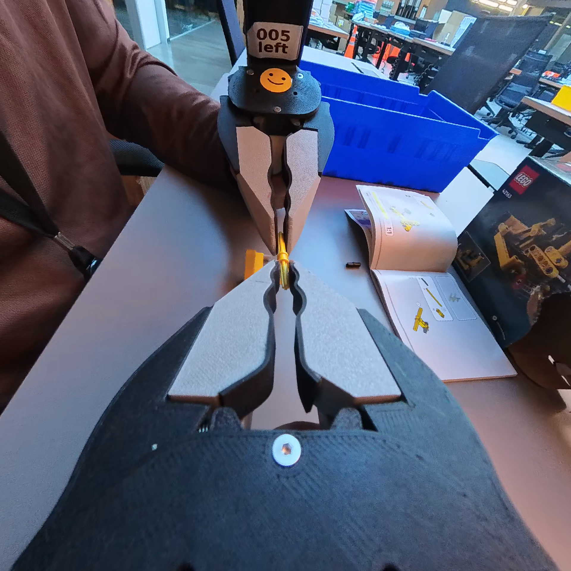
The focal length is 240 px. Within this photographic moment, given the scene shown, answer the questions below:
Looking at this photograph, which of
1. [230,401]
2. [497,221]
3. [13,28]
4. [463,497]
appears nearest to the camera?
[463,497]

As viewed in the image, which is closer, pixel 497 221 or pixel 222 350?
pixel 222 350

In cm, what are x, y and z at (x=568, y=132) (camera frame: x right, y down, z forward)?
(177.3, -96.2, 150.3)

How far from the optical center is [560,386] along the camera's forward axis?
0.689 ft

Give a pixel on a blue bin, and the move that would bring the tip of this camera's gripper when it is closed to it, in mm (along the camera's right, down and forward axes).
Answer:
(395,133), offset (153, -198, 180)

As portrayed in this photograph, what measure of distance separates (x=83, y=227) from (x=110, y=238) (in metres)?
0.027

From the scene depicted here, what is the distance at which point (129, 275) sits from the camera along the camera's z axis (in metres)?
0.207

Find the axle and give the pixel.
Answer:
[282, 263]

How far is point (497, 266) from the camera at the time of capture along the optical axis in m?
0.243

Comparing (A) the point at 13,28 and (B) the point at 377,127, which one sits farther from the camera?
(B) the point at 377,127

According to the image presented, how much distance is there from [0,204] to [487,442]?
38.4 cm

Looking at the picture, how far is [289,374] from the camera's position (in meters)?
0.179

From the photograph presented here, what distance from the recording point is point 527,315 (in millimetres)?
209

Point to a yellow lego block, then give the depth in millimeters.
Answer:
[253,263], 222 millimeters

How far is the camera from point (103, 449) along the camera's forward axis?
0.174 feet

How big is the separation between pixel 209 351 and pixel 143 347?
0.411ft

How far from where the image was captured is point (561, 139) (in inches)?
59.93

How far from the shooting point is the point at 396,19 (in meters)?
4.046

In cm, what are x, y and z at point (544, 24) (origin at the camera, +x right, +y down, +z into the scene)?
(97.1, -97.8, 89.8)

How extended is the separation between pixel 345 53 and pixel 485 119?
3.008m
